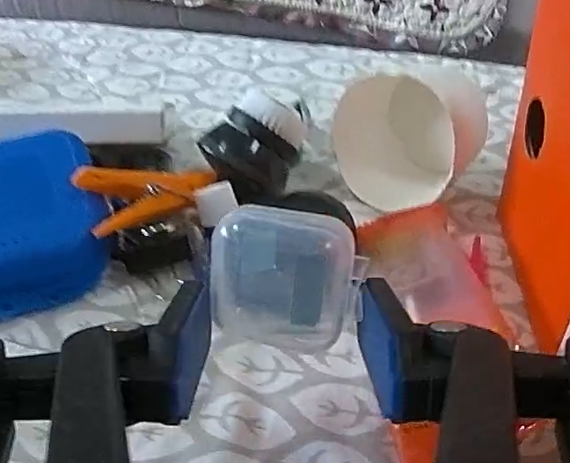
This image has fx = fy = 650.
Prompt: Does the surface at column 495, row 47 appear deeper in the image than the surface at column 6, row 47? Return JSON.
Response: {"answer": true}

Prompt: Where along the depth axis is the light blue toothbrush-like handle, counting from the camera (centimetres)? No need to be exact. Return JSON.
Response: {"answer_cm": null}

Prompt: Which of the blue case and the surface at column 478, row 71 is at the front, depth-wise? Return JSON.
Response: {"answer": "blue case"}

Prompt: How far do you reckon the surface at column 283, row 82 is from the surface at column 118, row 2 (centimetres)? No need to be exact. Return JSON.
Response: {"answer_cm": 38}

